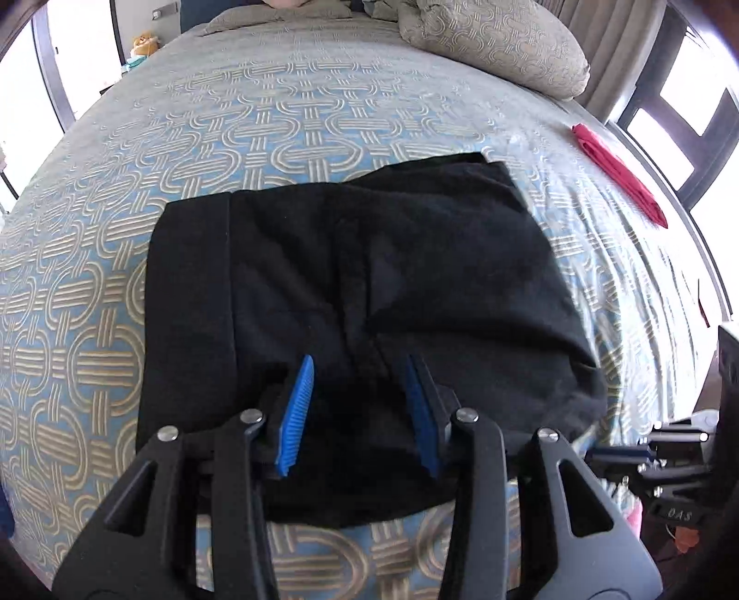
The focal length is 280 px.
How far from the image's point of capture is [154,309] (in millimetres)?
144

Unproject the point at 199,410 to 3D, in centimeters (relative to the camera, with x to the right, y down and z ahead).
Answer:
(-8.4, 5.9, 12.4)

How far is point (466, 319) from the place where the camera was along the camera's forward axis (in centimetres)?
16.8

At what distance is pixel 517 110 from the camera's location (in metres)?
0.43

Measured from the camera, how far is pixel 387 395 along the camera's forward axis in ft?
0.48

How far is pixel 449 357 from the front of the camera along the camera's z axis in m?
0.16

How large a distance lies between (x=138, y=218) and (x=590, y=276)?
0.46m

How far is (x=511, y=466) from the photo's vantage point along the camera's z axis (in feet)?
0.21

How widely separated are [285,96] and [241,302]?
0.35 m

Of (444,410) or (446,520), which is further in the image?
(446,520)

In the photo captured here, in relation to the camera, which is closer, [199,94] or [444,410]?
[444,410]

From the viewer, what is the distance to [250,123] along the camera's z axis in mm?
287

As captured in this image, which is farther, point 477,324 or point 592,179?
point 592,179

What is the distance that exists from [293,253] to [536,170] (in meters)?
0.35

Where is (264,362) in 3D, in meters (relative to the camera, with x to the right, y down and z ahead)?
(-0.050, 0.034, 0.142)

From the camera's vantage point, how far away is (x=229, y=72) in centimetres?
40.3

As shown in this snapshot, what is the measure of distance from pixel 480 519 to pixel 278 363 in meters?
0.12
